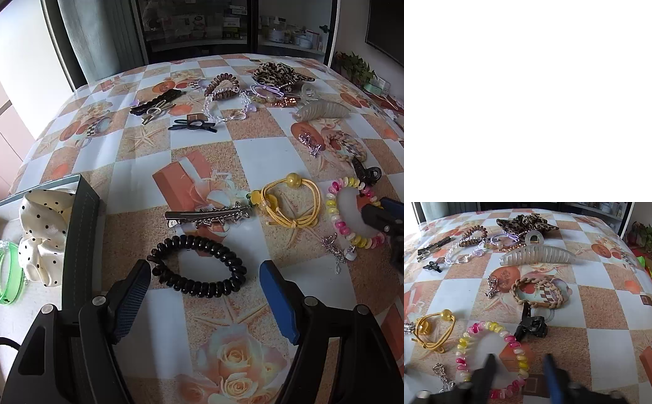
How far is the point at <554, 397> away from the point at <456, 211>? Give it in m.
0.715 meters
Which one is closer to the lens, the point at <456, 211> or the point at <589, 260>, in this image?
the point at <589, 260>
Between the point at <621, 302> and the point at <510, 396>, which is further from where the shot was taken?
the point at <621, 302>
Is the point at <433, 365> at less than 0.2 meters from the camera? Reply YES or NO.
YES
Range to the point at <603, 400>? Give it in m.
0.058 meters
